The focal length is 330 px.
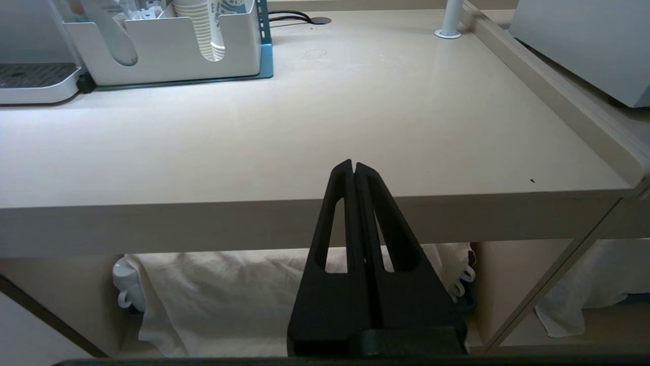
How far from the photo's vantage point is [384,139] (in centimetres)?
43.8

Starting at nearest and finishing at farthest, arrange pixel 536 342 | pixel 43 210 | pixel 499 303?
1. pixel 43 210
2. pixel 499 303
3. pixel 536 342

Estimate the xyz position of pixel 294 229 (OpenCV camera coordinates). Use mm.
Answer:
(-35, 48, 393)

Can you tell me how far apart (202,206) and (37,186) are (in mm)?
201

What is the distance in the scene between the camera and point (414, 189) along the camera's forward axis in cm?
36.8

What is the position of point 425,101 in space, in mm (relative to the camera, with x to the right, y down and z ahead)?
(155, -134, 508)

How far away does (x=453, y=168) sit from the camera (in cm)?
39.3

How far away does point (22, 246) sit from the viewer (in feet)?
1.337

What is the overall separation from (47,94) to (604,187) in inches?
30.06

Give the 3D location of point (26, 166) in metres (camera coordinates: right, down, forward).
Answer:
(-0.368, -0.027, 0.407)

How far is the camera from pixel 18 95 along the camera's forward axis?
1.651ft

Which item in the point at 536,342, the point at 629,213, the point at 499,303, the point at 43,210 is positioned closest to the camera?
the point at 43,210

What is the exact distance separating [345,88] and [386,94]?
6.7 centimetres

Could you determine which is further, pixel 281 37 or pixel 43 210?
pixel 281 37

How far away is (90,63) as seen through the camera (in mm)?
523

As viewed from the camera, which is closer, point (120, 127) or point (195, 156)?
point (195, 156)

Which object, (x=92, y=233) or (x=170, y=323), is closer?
(x=92, y=233)

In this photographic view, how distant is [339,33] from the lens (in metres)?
0.730

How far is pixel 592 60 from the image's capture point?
20.10 inches

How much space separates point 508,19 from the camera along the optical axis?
0.766 m

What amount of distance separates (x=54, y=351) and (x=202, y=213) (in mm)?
518

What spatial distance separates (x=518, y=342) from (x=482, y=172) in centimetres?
55.3

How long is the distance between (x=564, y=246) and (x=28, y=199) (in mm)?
683
